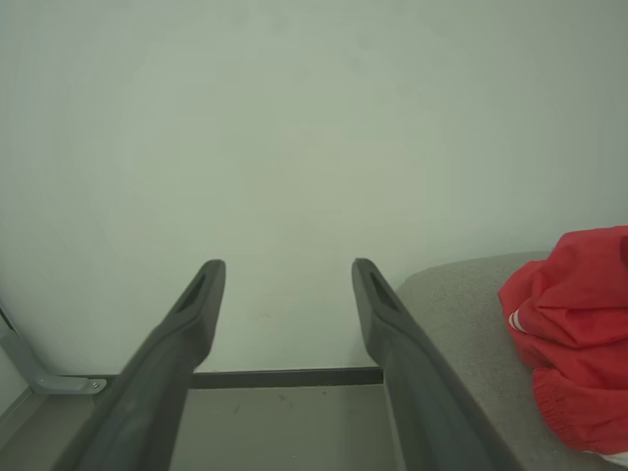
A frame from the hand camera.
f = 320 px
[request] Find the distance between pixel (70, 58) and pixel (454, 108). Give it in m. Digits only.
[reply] 0.594
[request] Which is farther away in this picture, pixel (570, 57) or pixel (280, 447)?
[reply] pixel (280, 447)
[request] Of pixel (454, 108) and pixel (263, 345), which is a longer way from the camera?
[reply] pixel (263, 345)
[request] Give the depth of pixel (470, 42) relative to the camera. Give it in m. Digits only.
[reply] 0.452
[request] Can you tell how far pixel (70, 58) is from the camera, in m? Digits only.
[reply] 0.499
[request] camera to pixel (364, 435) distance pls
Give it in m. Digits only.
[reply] 0.622
